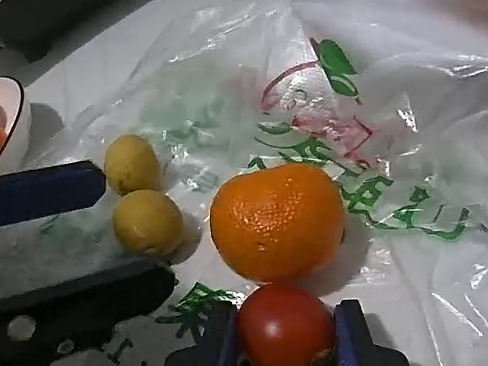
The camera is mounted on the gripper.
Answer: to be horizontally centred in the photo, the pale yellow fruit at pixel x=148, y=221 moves right.
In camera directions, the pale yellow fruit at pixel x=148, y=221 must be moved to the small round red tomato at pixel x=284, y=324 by 47 mm to the right, 24 mm down and 39 mm back.
